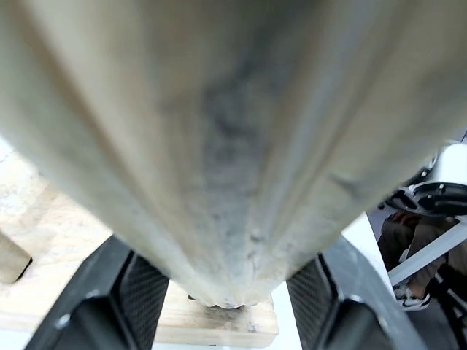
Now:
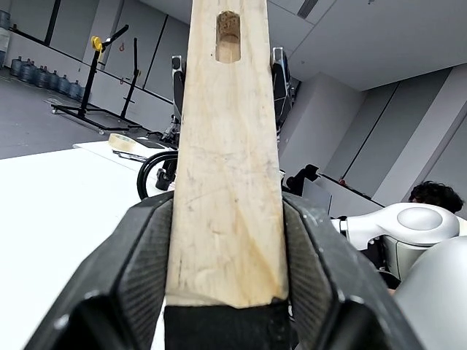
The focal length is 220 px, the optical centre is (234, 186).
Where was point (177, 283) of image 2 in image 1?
moved
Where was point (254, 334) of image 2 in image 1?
moved
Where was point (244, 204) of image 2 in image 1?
moved
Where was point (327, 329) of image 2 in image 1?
on the gripper
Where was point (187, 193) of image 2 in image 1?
moved
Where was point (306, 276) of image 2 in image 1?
on the gripper
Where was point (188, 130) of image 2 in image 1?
moved
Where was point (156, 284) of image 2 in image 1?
on the gripper
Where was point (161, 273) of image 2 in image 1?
on the gripper
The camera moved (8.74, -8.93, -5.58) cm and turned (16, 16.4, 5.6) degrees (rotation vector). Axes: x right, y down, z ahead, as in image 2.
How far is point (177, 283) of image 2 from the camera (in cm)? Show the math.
Match in image 1: it moved, so can't triangulate
Depth ≈ 7.3 cm
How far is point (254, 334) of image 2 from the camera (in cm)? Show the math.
Match in image 1: it moved, so can't triangulate
Depth ≈ 6.9 cm
